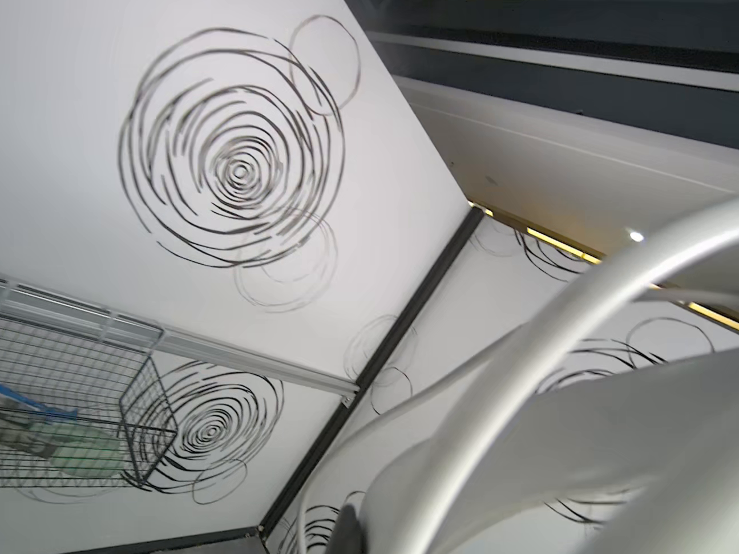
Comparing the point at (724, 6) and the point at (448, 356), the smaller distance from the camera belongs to the point at (448, 356).
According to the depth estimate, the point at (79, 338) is 49.7 centimetres from the camera.
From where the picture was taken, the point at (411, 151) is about 75.1 centimetres away.
